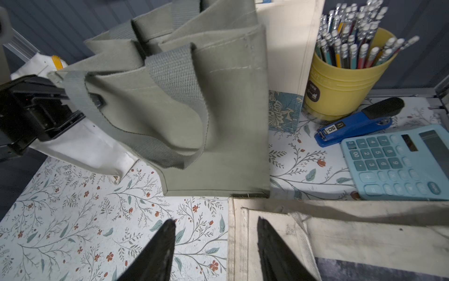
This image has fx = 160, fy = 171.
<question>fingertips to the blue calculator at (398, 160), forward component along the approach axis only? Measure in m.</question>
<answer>0.180 metres.</answer>
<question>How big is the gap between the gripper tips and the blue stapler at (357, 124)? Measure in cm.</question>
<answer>36.8 centimetres.</answer>
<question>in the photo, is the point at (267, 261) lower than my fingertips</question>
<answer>Yes.</answer>
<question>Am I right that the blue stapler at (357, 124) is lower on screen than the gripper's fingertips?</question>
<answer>No.</answer>
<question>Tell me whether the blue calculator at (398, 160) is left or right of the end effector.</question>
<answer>Right.</answer>
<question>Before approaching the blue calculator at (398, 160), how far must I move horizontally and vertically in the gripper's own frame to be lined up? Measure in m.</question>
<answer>Right: 0.329 metres, then down: 0.076 metres.</answer>
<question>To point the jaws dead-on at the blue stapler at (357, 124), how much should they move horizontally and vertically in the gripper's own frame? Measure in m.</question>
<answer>Right: 0.281 metres, then down: 0.031 metres.</answer>
